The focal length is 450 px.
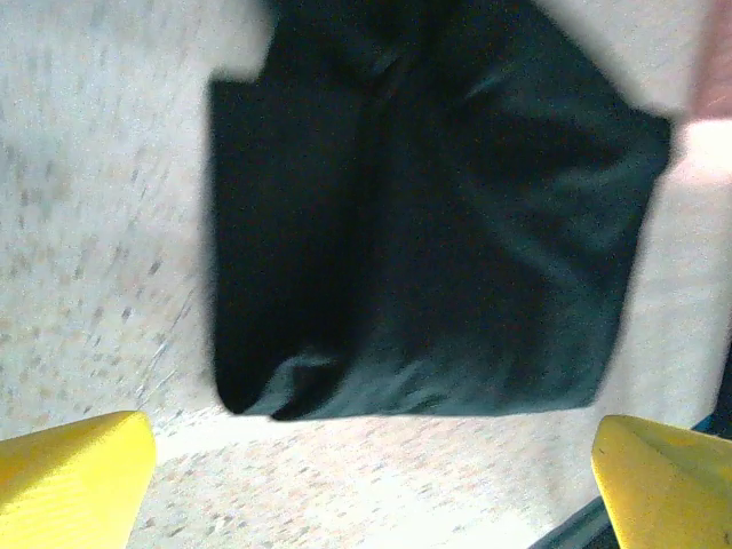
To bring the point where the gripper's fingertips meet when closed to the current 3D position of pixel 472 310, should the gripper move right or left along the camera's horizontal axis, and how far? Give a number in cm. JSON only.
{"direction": "right", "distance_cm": 4.8}

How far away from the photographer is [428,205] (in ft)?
0.613

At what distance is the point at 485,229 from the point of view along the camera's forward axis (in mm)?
205

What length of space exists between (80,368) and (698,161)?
0.559m

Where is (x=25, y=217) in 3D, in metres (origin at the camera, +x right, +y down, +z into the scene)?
(-0.104, -0.017, 0.134)

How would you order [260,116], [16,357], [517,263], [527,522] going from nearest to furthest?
[16,357]
[260,116]
[517,263]
[527,522]

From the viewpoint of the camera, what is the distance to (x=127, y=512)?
8.5cm

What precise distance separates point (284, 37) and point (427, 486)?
0.852ft

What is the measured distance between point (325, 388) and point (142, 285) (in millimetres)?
76

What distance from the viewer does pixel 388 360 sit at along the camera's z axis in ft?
0.570

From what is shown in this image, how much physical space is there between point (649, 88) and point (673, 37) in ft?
0.180

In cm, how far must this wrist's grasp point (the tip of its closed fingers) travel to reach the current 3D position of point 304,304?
9.7

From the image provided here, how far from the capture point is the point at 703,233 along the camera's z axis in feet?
1.664

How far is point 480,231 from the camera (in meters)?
0.204

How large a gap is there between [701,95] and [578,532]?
1.440 ft

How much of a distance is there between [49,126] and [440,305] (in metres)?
0.152

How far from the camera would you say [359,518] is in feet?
0.812

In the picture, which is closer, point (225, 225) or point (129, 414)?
point (129, 414)

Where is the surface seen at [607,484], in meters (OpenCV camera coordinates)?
(0.048, 0.042, 0.088)

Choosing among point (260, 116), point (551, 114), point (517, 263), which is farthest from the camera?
point (517, 263)

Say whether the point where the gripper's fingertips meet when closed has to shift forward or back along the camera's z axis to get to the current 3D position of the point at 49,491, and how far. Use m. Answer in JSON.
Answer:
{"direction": "back", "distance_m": 0.028}

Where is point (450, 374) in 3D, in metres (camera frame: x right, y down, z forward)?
(0.038, 0.045, 0.199)

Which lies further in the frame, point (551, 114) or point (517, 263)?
point (517, 263)

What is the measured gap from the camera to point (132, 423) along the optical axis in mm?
86

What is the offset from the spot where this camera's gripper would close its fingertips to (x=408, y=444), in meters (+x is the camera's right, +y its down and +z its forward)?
(0.024, 0.066, 0.168)

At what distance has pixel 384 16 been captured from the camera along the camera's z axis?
0.171 m

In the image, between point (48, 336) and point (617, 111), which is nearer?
point (48, 336)
